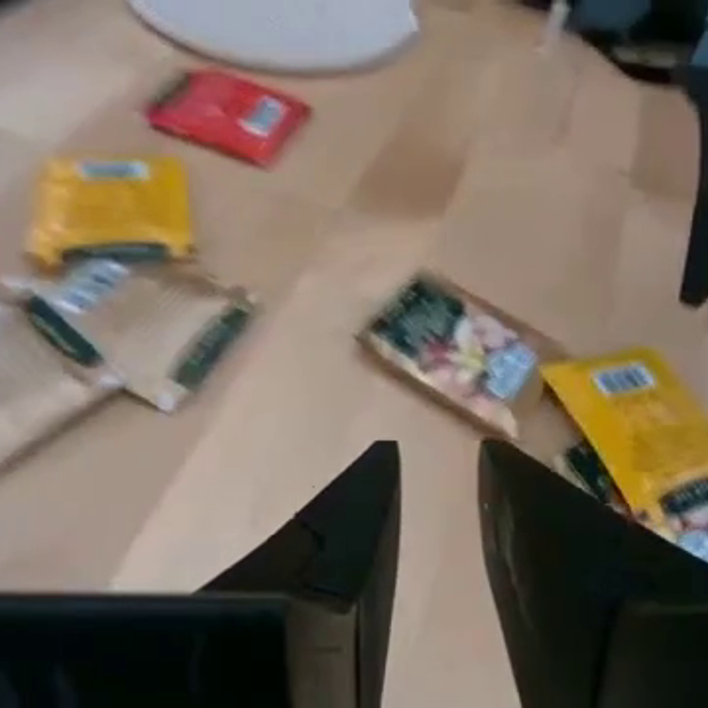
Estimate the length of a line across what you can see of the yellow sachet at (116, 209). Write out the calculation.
True span ≈ 6.3 cm
Edge pixels: (35, 215), (186, 205)
Span in pixels = √((186 − 35)² + (215 − 205)²) = 151 px
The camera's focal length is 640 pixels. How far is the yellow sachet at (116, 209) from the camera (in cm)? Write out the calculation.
Depth = focal length × true span ÷ span in pixels = 640 × 6.3 ÷ 151 = 26.7 cm
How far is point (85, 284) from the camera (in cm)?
25.4
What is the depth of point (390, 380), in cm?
25.9
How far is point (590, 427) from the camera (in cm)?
24.9
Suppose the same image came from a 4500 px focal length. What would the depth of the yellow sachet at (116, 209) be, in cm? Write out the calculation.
Depth = focal length × true span ÷ span in pixels = 4500 × 6.3 ÷ 151 = 187.7 cm
